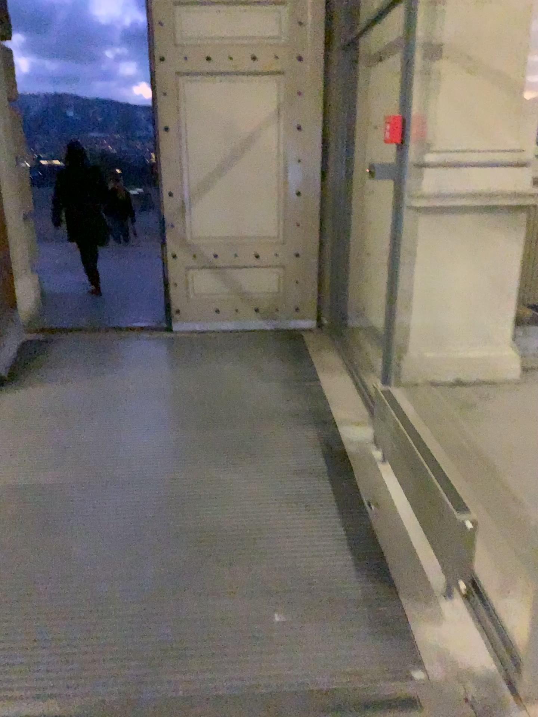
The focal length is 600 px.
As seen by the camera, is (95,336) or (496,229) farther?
(95,336)

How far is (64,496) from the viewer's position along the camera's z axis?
109 inches

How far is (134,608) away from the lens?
2.11 meters

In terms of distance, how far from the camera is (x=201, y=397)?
382 cm

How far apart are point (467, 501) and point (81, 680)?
1738 mm

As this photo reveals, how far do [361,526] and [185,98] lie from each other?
12.6ft

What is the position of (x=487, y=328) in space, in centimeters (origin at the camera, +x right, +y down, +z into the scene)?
(155, -16, 421)

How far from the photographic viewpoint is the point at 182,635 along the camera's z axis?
78.6 inches

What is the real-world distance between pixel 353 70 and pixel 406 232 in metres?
1.49

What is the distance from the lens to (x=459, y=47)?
3707 millimetres

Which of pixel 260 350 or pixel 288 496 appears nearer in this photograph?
pixel 288 496

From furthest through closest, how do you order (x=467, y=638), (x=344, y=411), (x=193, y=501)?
(x=344, y=411), (x=193, y=501), (x=467, y=638)

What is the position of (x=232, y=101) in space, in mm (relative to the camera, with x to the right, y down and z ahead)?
(-292, -2067, 4926)

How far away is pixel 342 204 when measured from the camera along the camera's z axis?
16.2ft

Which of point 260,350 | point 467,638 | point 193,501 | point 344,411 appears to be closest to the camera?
point 467,638

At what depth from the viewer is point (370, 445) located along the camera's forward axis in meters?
3.22

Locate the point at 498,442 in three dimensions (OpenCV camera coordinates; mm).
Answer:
(1279, 509, 3299)

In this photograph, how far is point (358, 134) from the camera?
15.0 feet

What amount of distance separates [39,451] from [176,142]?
293 centimetres

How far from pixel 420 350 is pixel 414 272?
1.86 ft

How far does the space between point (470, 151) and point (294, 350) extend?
1869mm

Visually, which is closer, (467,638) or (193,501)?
(467,638)

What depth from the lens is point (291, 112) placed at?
4.95m
